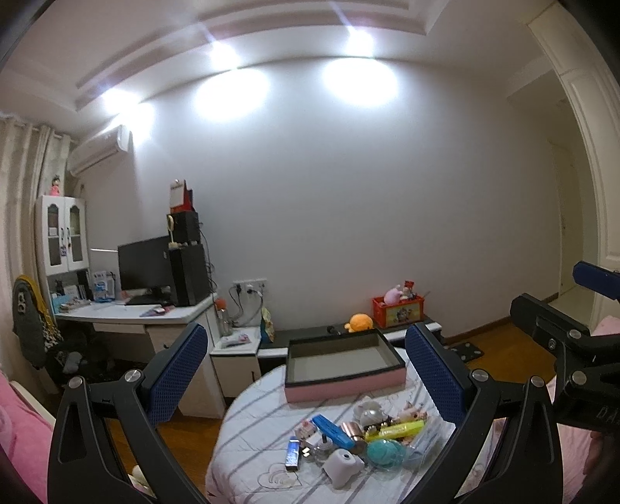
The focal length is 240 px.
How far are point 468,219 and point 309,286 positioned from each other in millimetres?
1403

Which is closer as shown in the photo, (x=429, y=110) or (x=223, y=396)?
(x=223, y=396)

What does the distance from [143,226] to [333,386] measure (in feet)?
6.00

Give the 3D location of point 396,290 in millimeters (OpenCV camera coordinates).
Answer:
(609, 235, 1482)

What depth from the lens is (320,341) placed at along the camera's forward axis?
68.1 cm

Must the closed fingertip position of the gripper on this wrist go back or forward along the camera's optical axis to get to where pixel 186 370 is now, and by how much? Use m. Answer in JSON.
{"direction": "back", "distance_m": 0.046}

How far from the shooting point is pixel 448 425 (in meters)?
0.29

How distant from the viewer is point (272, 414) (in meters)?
0.42

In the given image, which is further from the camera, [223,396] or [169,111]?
[169,111]

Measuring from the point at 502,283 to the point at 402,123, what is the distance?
1.69m

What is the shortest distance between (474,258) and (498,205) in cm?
58.7

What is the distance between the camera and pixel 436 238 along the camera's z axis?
5.299 feet

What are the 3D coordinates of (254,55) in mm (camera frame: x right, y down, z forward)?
(-390, -1579, 1368)

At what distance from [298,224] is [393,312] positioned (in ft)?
2.80

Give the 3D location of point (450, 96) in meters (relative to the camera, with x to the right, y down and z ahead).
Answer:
(1.343, -1.455, 1.511)

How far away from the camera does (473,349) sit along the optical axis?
1475 millimetres

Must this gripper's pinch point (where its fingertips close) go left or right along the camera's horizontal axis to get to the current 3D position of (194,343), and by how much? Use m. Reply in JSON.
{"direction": "left", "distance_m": 0.049}

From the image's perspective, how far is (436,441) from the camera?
0.27m

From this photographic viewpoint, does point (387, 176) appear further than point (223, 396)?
Yes

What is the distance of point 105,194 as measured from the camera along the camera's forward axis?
156.6cm

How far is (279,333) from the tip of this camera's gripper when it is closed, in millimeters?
1566

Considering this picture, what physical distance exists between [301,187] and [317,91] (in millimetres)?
803

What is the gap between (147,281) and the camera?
4.747 feet

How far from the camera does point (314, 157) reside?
1.56m

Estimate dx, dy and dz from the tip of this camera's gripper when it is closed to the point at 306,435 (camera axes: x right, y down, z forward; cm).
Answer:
(0.5, 26.8, 18.8)
